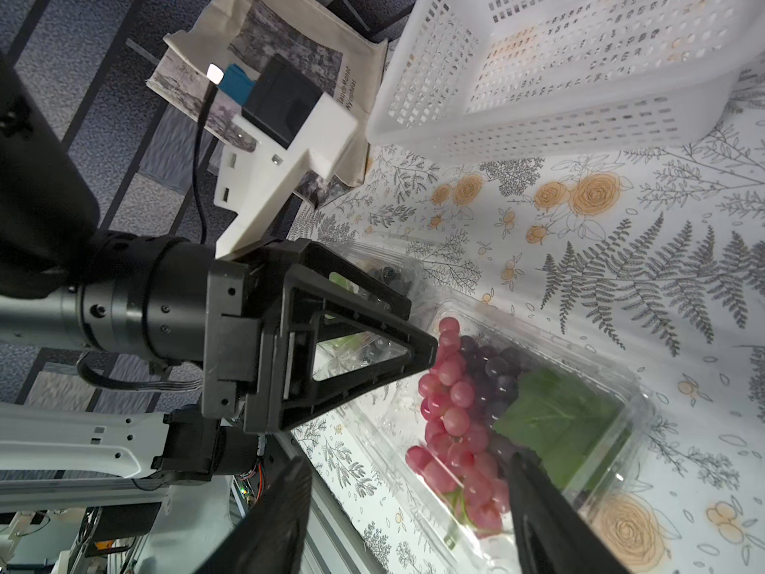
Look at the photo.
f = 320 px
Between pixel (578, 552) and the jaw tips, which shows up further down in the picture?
pixel (578, 552)
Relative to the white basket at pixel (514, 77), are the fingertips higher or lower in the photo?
lower
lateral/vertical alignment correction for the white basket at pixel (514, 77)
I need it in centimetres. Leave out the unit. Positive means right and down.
12.9, -12.7
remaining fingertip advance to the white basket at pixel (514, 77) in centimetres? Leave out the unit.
39.6
